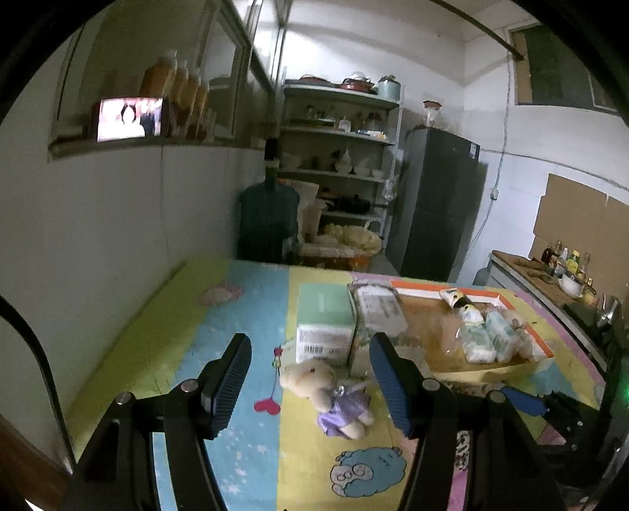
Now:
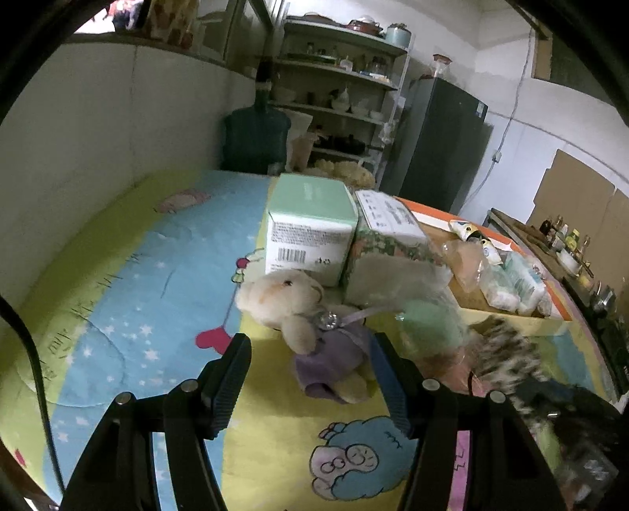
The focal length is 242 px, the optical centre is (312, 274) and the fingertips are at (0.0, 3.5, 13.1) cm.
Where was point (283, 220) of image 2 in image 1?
[306, 328]
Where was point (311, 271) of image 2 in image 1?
[327, 358]
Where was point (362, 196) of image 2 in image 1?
[361, 294]
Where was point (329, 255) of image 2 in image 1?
[338, 347]
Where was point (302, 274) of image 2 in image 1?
[321, 363]
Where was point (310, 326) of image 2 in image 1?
[328, 396]
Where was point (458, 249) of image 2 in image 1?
[440, 322]
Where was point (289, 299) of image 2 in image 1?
[314, 380]
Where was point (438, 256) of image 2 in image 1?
[415, 338]
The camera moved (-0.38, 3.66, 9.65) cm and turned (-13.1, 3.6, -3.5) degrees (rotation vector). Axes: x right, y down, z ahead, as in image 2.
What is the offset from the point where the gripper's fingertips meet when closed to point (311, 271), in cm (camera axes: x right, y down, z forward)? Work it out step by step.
In image 1: (327, 358)
Lens distortion: too large to triangulate
Estimated depth ≈ 19.5 cm
Right of the camera = (x - centre x) * depth / focal length = (311 - 312) * 19.5 / 242 = -0.1 cm
Down from the camera = (y - centre y) * depth / focal length = (271 - 274) * 19.5 / 242 = -0.2 cm
Offset = (right, down, depth) - fingertips = (-0.1, -0.2, 19.5) - (0.0, 3.5, 13.1) = (-0.1, -3.7, 6.4) cm
Between the fingers? no
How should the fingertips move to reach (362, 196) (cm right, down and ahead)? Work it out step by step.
In image 1: (361, 294)
Lens distortion: too large to triangulate
Estimated depth ≈ 23.9 cm
Right of the camera ≈ 5.2 cm
Down from the camera ≈ -8.1 cm
Offset = (right, down, depth) - fingertips = (5.2, -8.1, 23.9) - (0.0, 3.5, 13.1) = (5.2, -11.6, 10.8) cm
Between the fingers? no
